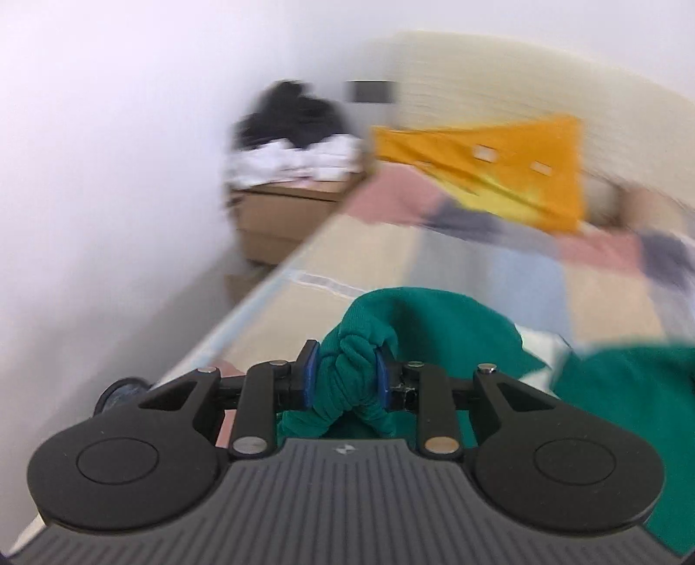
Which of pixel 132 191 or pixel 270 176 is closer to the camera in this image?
pixel 132 191

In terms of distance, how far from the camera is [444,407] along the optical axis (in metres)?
0.077

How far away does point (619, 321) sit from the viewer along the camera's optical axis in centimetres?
46.0

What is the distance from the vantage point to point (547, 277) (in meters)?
0.569

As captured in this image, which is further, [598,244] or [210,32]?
[210,32]

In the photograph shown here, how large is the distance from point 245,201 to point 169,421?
42.22 inches

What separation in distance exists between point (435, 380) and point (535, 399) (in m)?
0.031

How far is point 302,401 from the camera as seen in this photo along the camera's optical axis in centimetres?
9.7

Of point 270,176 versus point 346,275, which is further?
point 270,176

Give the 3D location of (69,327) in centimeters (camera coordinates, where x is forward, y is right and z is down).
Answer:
(64.0, -74.9, 14.7)

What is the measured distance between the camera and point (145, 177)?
2.540 feet

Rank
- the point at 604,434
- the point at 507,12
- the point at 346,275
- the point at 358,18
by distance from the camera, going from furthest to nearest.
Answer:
1. the point at 358,18
2. the point at 507,12
3. the point at 346,275
4. the point at 604,434

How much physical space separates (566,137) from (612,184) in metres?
0.242

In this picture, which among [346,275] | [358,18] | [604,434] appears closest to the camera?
[604,434]

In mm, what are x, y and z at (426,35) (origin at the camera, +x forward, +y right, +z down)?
(836, 251, -763)

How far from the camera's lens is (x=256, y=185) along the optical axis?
0.989 meters

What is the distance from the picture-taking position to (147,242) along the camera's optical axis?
2.770 ft

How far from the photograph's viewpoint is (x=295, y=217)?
3.354 ft

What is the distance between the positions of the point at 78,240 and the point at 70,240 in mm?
26

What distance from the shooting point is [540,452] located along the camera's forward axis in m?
0.053

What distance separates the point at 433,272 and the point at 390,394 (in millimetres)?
522

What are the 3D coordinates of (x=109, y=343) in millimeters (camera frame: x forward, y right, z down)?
(775, -707, 210)

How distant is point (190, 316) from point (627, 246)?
1.341m
